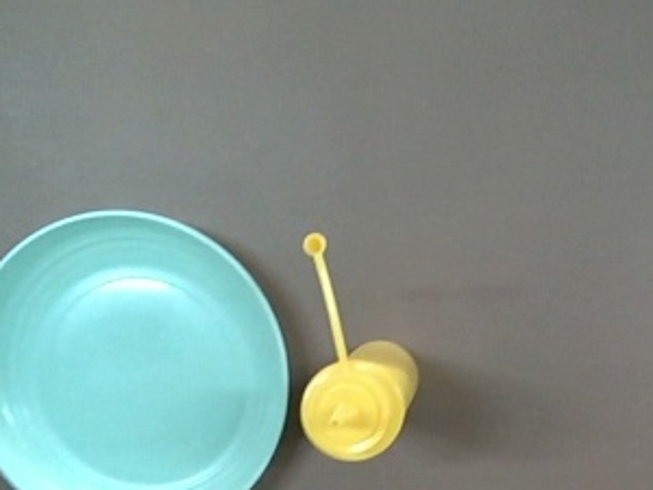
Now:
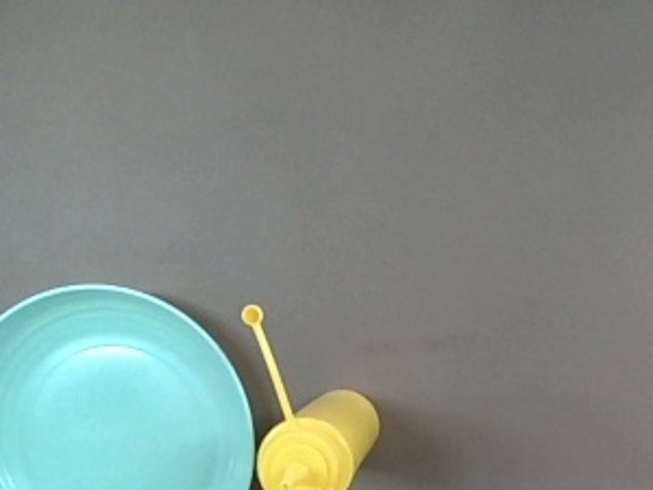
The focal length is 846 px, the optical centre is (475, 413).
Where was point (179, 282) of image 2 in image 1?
[218, 214]
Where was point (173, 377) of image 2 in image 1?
[205, 315]
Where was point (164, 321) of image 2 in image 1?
[200, 254]
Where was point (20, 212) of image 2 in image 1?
[52, 129]
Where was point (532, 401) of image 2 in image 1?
[580, 364]
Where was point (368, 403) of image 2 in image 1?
[408, 355]
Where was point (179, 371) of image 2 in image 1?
[212, 308]
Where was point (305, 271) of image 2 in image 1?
[352, 211]
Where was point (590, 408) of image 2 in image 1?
[641, 375]
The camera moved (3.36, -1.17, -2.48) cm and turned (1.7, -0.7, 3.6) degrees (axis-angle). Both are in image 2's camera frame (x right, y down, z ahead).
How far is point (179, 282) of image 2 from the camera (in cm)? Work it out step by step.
In image 1: (218, 214)
Lens distortion: small
Without the rotation = (218, 214) rotated by (-1.7, 0.7, -3.6) degrees = (220, 257)
Shift in x = 220 - 179 = 41 px
Pixels from centre = 220 - 475 = -255 px
Depth = (focal length · move right - pixels from centre · move ahead) / shift = (846 · 3.36 - (-255) · (-2.48)) / 41 = (2842.56 - 632.4) / 41 = 2210.16 / 41 = 53.9 cm
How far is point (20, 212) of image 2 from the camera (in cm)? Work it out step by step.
In image 1: (52, 129)
Lens distortion: small
Without the rotation = (52, 129) rotated by (-1.7, 0.7, -3.6) degrees = (53, 185)
Shift in x = 53 - 20 = 33 px
Pixels from centre = 53 - 475 = -422 px
Depth = (focal length · move right - pixels from centre · move ahead) / shift = (846 · 3.36 - (-422) · (-2.48)) / 33 = (2842.56 - 1046.56) / 33 = 1796 / 33 = 54.4 cm
